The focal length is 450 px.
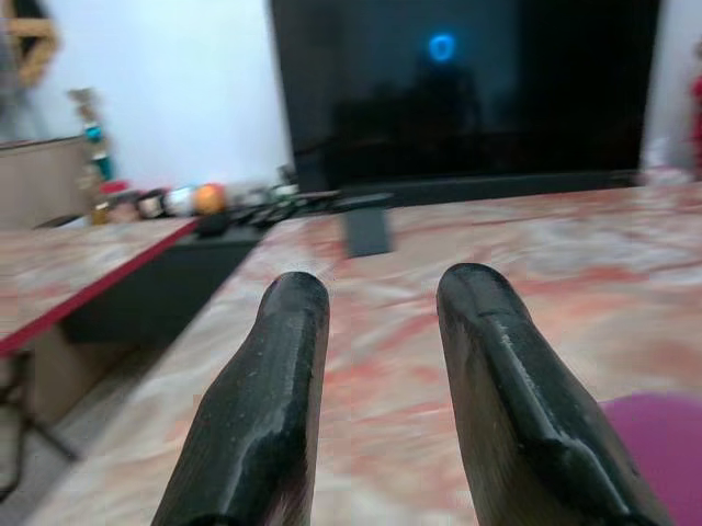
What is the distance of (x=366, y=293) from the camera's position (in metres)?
0.502

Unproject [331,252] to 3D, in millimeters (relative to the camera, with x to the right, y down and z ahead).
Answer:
(-30, -12, 650)

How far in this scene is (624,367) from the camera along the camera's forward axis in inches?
12.82

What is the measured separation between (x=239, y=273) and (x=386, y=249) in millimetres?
207

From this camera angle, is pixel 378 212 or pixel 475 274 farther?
pixel 378 212

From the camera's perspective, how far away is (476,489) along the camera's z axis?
0.259ft

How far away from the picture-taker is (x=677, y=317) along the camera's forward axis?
1.241 feet

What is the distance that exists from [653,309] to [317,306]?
1.365ft

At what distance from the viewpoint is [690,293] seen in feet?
1.358

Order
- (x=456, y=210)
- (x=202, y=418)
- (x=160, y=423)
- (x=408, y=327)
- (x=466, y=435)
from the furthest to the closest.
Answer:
(x=456, y=210)
(x=408, y=327)
(x=160, y=423)
(x=466, y=435)
(x=202, y=418)

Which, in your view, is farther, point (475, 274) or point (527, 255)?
point (527, 255)

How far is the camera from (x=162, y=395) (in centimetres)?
36.6

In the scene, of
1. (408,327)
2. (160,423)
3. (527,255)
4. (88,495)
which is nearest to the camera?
(88,495)

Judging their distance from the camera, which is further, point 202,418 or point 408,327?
point 408,327

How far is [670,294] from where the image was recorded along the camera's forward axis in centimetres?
41.7

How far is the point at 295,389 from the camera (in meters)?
0.063

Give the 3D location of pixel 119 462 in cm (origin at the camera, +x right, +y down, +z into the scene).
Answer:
(-15.9, 13.9, 29.9)

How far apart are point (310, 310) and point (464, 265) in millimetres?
45

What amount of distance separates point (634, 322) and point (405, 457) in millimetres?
247

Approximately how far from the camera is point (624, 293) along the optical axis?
429mm

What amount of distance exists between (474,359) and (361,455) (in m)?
0.231

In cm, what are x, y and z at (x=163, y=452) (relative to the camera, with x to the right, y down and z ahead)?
(-13.0, 13.3, 30.3)
